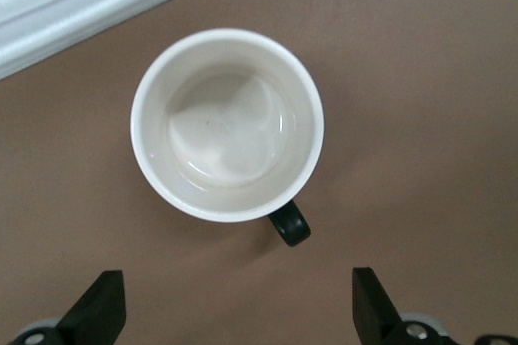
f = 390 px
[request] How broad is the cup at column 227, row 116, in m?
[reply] Approx. 0.107 m
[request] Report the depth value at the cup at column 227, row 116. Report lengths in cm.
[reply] Approx. 26.3 cm
